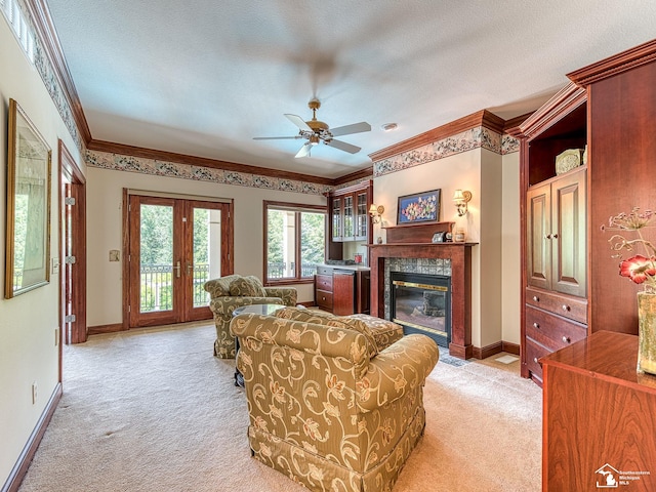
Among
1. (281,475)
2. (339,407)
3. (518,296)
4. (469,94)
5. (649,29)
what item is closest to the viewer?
(339,407)

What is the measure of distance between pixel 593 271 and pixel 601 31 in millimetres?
1636

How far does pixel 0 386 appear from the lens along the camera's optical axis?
150 cm

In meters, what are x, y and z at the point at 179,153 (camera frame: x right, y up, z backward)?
(-2.36, 1.48, -5.08)

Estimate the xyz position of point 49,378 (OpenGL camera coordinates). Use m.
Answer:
(-2.10, -1.00, -2.41)

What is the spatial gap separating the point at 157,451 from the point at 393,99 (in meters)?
3.45

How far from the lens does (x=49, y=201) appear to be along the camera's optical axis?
231 cm

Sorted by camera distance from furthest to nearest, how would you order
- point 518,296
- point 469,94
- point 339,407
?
point 518,296, point 469,94, point 339,407

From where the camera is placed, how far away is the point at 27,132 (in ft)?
5.94

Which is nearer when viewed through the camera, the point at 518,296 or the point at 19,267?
the point at 19,267

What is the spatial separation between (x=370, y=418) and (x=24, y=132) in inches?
93.4

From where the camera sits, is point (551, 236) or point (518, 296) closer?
point (551, 236)

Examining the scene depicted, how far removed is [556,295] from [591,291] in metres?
0.61

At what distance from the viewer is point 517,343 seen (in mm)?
3734

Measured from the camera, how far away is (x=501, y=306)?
3883mm

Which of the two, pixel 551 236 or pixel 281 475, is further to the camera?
pixel 551 236

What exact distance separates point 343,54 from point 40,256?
257cm

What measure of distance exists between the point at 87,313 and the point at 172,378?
2411mm

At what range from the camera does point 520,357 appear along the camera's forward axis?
3.34 metres

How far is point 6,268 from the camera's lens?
157cm

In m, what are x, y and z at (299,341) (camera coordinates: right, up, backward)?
(-0.13, -0.45, -1.50)

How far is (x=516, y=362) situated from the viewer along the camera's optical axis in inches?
138

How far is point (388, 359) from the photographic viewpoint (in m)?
1.58
